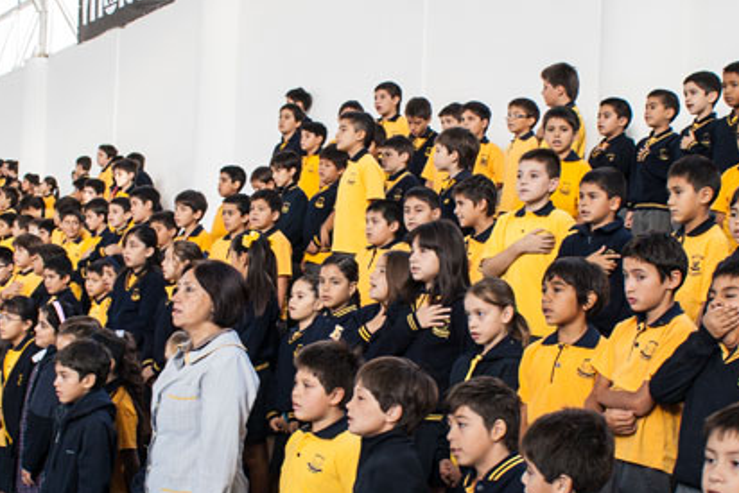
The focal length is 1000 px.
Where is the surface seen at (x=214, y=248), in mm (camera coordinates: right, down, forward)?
(-1080, 16, 6935)

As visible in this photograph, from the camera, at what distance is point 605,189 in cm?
455

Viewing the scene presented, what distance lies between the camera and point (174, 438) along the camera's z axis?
11.7ft

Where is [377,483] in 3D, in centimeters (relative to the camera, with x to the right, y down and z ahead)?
(2, 72, 298)

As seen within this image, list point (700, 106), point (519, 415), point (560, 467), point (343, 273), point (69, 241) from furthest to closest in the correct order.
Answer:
point (69, 241) → point (700, 106) → point (343, 273) → point (519, 415) → point (560, 467)

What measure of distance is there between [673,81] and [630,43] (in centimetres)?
35

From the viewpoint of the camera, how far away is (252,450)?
16.6 feet

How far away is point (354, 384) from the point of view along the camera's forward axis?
330 cm

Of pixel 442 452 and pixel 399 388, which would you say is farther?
pixel 442 452

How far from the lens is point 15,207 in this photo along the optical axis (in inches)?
498

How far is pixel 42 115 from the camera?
1613 cm

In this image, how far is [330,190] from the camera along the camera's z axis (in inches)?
271

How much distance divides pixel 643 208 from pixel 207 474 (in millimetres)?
2935

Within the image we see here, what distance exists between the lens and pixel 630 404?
3374 mm

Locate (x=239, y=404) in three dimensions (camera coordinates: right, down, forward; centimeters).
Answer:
(-47, 57, 356)

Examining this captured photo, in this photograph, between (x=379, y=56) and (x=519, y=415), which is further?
(x=379, y=56)

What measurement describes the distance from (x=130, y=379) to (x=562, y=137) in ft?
9.49

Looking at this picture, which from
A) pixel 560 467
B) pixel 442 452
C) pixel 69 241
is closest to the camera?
pixel 560 467

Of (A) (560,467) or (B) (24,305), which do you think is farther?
(B) (24,305)

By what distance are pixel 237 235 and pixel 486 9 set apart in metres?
2.79

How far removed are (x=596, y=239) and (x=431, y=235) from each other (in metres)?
0.84

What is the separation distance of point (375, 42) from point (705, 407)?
654cm

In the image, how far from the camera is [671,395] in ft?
10.8
